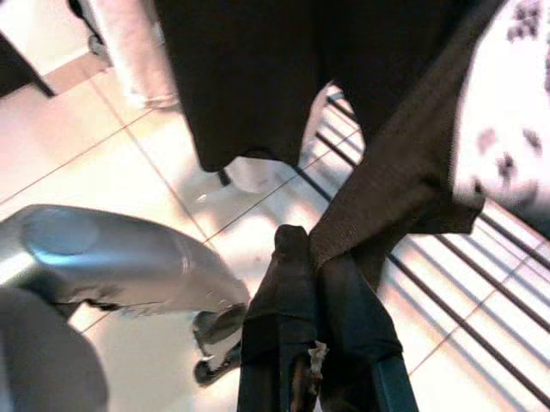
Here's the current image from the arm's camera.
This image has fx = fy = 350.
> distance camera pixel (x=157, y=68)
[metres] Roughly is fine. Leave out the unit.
0.43
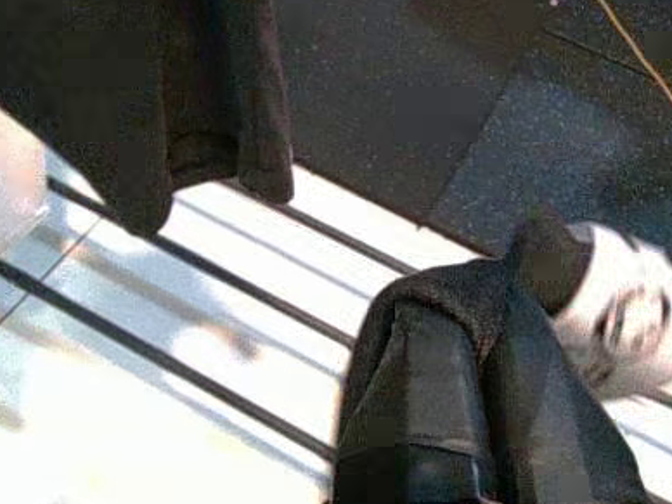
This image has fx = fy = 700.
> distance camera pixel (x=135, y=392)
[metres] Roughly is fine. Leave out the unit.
0.82
